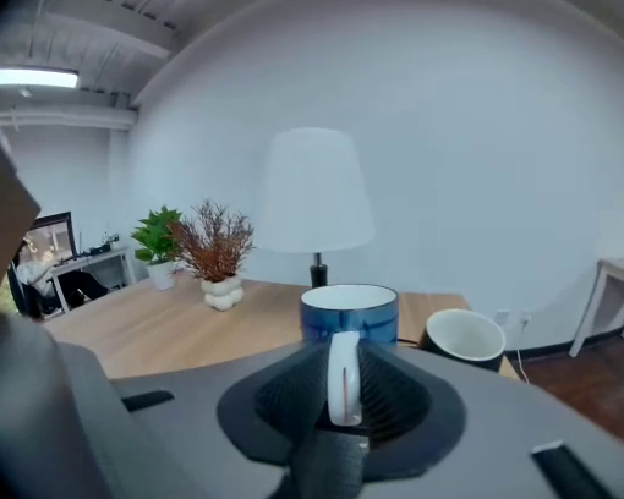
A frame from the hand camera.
### Measure point (319,229) to point (288,242), straight line. Measure in millimetres.
44 mm

### How far does point (311,190) lie from the point of view of this shot? Measure in millimetres.
232 mm

### Which one is farther, camera-wise: point (365,201) or point (252,323)?
point (252,323)

### Along the viewing direction, how far away is point (288,242)? Measure in millimetres.
239 mm

### Which one is more in the foreground, point (319,229) or point (178,288)?
point (319,229)

### Judge whether point (334,208) lies more than 100 mm away from the camera.
yes

